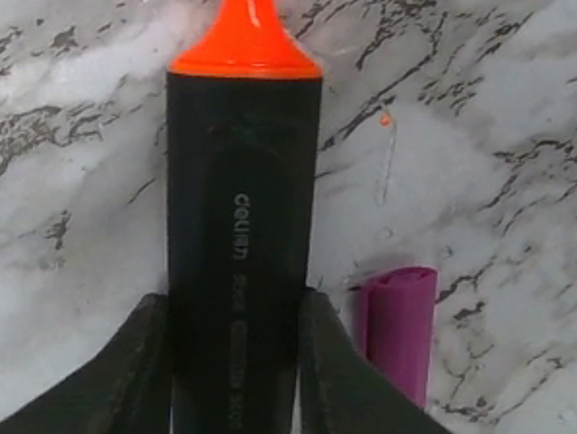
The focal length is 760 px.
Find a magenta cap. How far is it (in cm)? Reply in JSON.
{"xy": [397, 301], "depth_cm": 14.8}
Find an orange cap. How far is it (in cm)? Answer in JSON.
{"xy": [248, 41], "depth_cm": 12.7}
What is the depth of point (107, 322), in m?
0.153
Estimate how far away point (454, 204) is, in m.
0.154
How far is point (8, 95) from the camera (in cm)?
14.1
